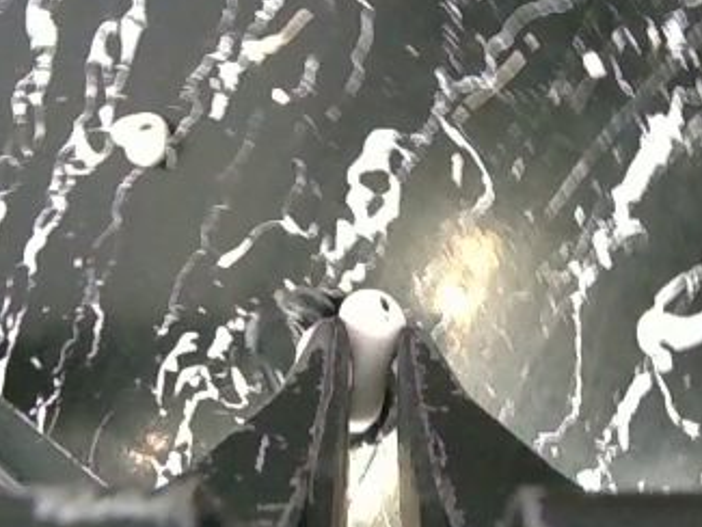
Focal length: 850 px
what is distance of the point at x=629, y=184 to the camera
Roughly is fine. 12 inches.
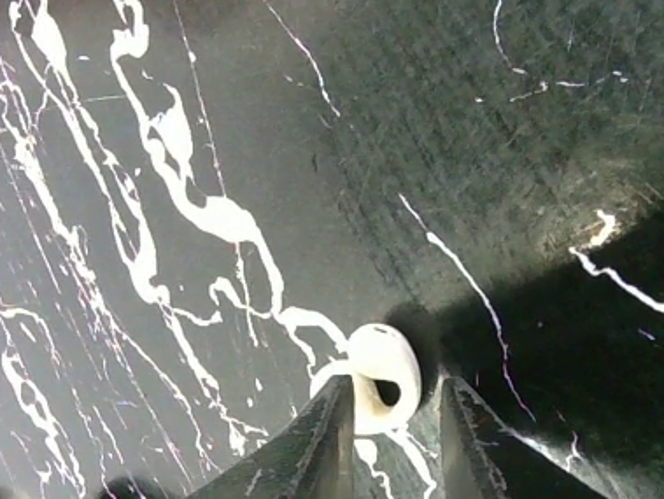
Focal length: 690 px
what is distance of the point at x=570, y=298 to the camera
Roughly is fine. 5 inches.
